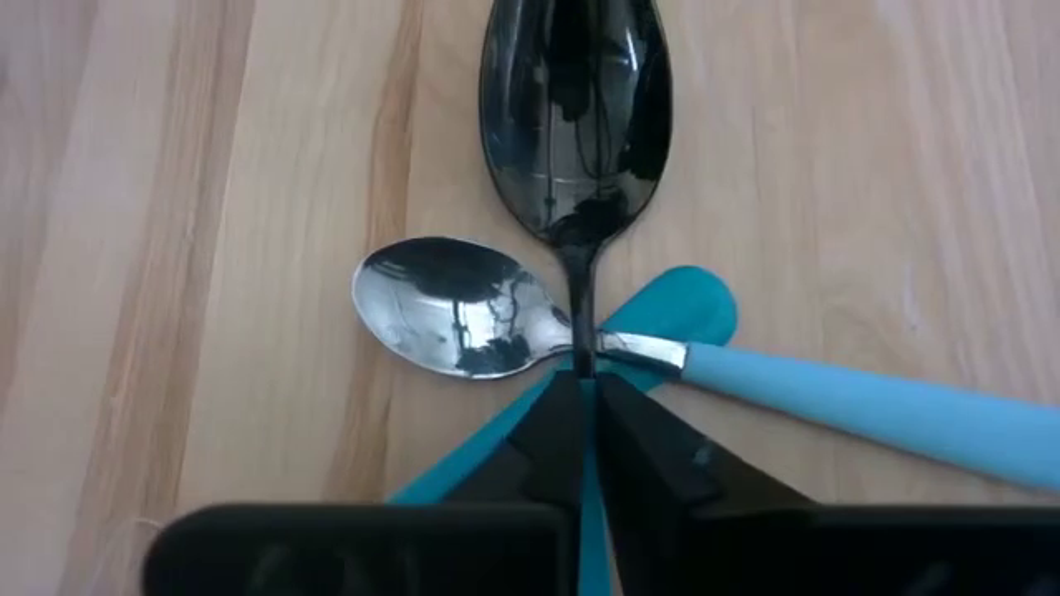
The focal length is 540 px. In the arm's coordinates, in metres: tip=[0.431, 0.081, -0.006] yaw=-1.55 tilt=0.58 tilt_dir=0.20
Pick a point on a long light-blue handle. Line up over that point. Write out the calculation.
Long light-blue handle: at (981, 431)
Where the gripper would land: (584, 392)
Offset right in the image ~ 0.073 m
Offset up in the image ~ -0.007 m
Image right, in the arm's axes = (cos(yaw), sin(yaw)) = (cos(-1.55), sin(-1.55)) = (0.021, -1.000)
Image up, in the arm's axes = (-sin(yaw), cos(yaw)) = (1.000, 0.021)
Move = offset right * image right + offset up * image up = 0.073 * (0.021, -1.000) + (-0.007) * (1.000, 0.021) = (-0.005, -0.073) m
New position = tip + move = (0.431, 0.081) + (-0.005, -0.073) = (0.426, 0.008) m
Length of the move = sqrt((-0.005)**2 + (-0.073)**2) = 0.073 m
Lined up before moving (within 0.02 m)? 0.073 >= 0.02, so no
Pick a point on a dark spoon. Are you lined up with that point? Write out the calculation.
Dark spoon: at (575, 105)
Where the gripper would land: (584, 392)
Offset right in the image ~ -0.001 m
Offset up in the image ~ 0.060 m
Image right, in the arm's axes = (cos(yaw), sin(yaw)) = (cos(-1.55), sin(-1.55)) = (0.021, -1.000)
Image up, in the arm's axes = (-sin(yaw), cos(yaw)) = (1.000, 0.021)
Move = offset right * image right + offset up * image up = -0.001 * (0.021, -1.000) + 0.060 * (1.000, 0.021) = (0.060, 0.002) m
New position = tip + move = (0.431, 0.081) + (0.060, 0.002) = (0.491, 0.083) m
Length of the move = sqrt(0.060**2 + 0.002**2) = 0.060 m
Lined up (within 0.02 m)? 0.060 >= 0.02, so no
